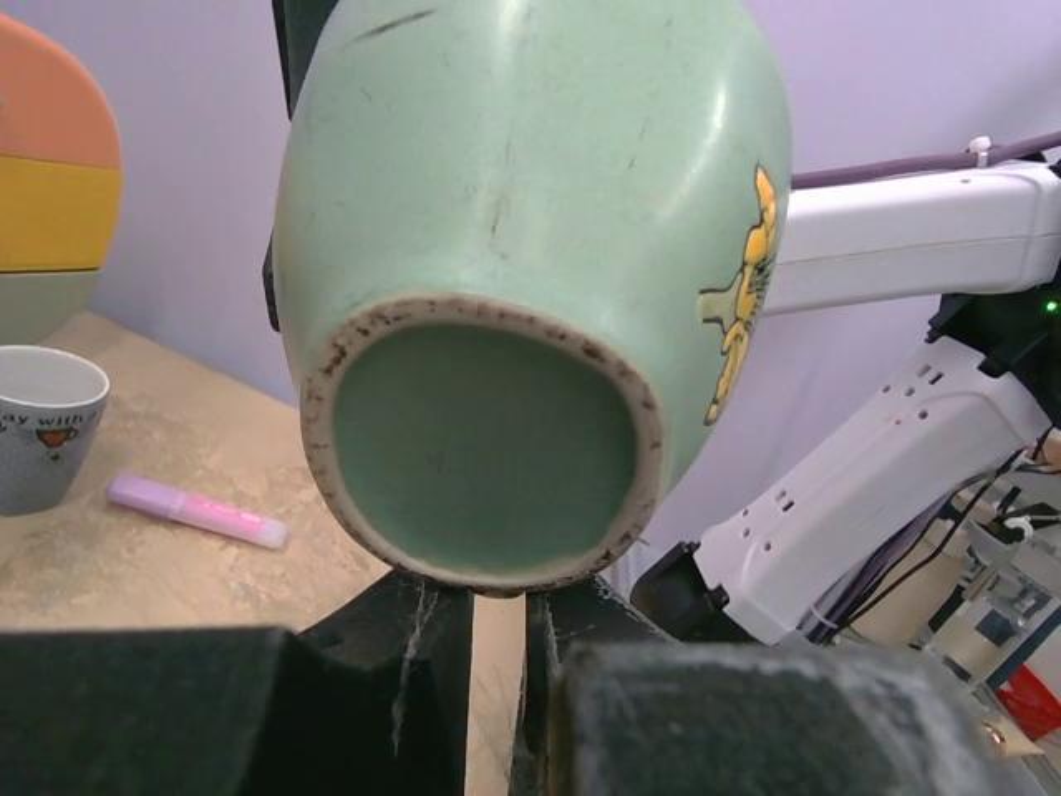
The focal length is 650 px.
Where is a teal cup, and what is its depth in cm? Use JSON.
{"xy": [532, 203], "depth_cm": 7.0}
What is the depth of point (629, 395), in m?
0.072
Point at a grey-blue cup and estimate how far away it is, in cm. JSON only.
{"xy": [53, 390], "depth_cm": 40.5}
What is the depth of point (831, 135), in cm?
56.4
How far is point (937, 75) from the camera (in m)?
0.546
